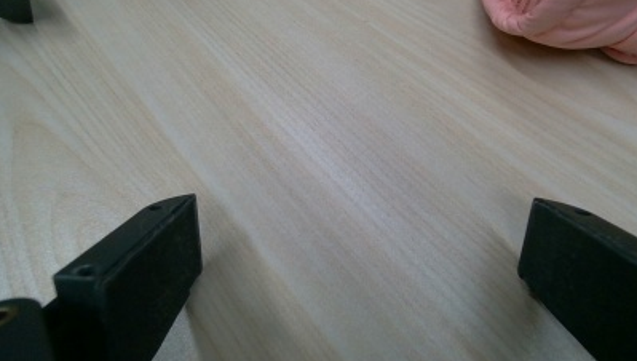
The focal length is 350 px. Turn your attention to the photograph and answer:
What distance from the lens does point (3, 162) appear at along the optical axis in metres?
0.119

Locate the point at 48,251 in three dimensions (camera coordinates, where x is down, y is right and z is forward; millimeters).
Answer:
(21, -80, 104)

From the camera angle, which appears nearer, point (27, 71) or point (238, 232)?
point (238, 232)

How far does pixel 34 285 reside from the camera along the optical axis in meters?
0.099

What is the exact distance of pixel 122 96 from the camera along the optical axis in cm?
13.0

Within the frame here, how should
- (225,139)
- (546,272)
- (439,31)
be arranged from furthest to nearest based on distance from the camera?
(439,31) > (225,139) > (546,272)

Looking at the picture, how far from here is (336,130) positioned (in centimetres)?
12.0

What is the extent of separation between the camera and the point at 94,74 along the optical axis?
13.6cm

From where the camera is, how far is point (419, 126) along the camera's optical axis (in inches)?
4.73

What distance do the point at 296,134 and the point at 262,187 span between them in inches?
0.88

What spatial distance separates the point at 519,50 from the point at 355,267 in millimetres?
110

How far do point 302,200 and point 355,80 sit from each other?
52mm

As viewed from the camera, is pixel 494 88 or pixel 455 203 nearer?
pixel 455 203

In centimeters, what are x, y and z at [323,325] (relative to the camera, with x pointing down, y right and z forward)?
(3.9, 0.1, 9.2)

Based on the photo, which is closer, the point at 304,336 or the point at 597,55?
the point at 304,336

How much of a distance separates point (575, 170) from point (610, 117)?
0.093 feet

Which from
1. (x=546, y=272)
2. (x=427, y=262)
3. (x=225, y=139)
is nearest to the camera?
(x=546, y=272)

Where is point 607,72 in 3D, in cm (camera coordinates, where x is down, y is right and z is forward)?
(-4.1, 11.0, 12.9)

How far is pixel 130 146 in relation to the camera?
0.392 feet

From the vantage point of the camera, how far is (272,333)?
91 mm

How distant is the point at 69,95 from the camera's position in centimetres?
13.2

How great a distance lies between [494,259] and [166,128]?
11.4 cm

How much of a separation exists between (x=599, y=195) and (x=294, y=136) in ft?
0.326
